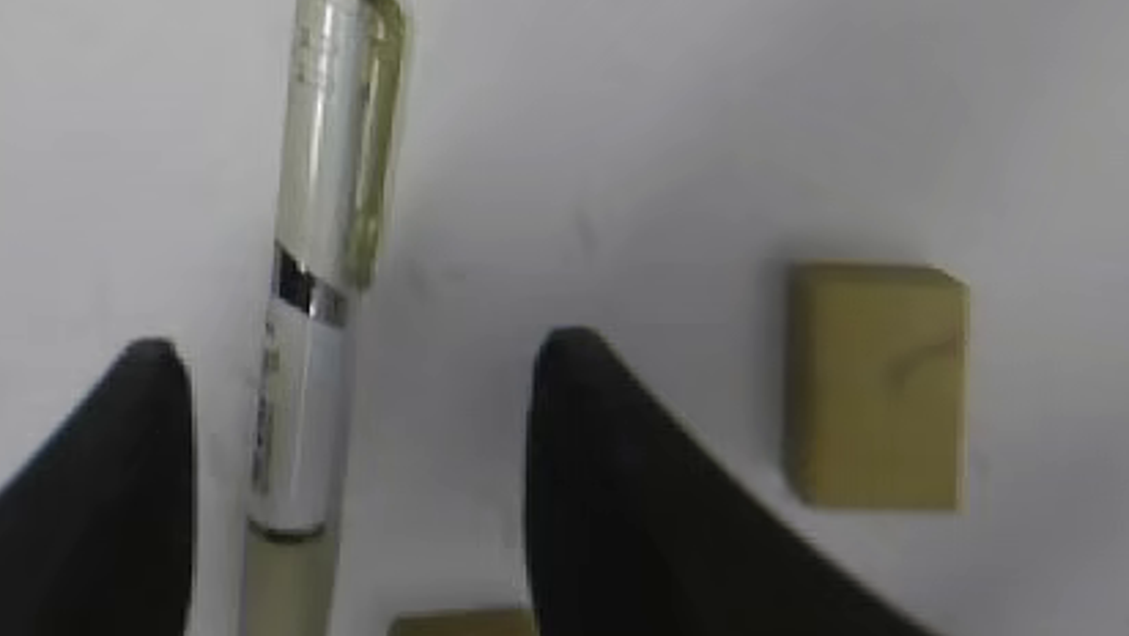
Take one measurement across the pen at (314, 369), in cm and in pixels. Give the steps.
True size: about 1.3 cm
Edge pixels: (265, 364), (352, 373)
Apparent size = sqrt((352 - 265)^2 + (373 - 364)^2) = 87 px
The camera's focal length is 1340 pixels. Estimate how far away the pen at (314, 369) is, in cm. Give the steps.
Depth = focal length * true size / apparent size = 1340 * 1.3 / 87 = 20.0 cm
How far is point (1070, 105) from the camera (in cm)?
19.7
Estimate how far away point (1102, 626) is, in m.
0.204
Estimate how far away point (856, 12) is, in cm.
19.7
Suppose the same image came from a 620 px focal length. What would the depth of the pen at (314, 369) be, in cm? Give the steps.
Depth = focal length * true size / apparent size = 620 * 1.3 / 87 = 9.3 cm
